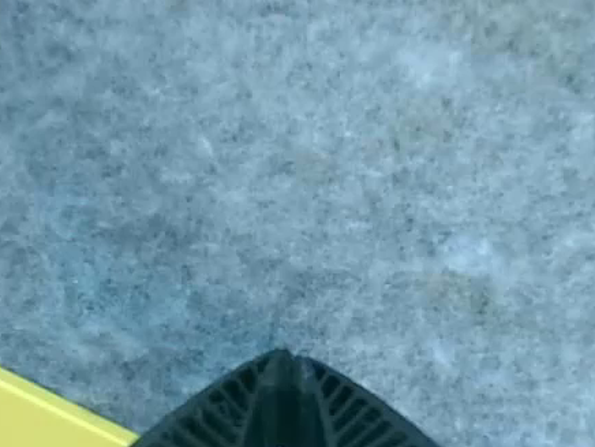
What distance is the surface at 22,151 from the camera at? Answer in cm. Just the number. 15.1
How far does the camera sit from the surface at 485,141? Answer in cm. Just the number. 13.5
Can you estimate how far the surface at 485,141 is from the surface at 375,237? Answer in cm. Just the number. 3.2
